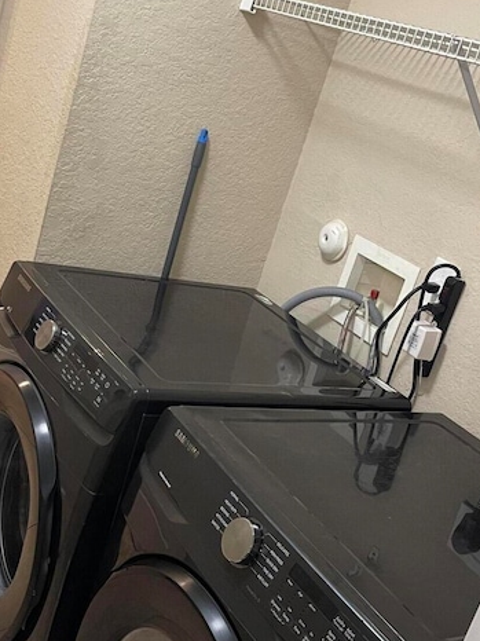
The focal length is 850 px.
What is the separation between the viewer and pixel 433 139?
165cm

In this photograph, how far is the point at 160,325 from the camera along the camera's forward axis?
5.34 feet

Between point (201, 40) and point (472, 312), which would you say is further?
point (201, 40)

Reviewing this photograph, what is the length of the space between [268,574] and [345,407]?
60cm

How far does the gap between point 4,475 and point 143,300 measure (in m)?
0.44

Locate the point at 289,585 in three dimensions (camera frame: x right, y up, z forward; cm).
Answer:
(6, -30, 94)

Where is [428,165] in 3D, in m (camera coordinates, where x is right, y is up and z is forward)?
(0.37, 0.30, 1.66)

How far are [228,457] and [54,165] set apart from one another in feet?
3.06

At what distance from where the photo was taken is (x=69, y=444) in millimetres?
1348

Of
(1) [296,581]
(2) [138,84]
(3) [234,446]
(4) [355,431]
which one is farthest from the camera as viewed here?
(2) [138,84]

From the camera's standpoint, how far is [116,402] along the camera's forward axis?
1283mm

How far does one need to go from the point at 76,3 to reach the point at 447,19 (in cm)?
76

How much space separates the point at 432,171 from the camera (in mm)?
1650

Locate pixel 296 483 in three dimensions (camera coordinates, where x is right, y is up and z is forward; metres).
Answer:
(0.08, -0.22, 1.14)

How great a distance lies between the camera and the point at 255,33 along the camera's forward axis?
6.26 feet

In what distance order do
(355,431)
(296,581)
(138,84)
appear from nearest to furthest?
(296,581), (355,431), (138,84)

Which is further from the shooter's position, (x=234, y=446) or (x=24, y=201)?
(x=24, y=201)

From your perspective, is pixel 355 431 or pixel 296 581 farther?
pixel 355 431

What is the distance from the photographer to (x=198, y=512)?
1.09 metres

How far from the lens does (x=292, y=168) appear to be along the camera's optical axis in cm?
207

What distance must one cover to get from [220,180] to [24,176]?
0.45 meters

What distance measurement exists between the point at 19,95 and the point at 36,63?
0.34 ft

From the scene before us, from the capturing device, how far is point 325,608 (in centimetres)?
89
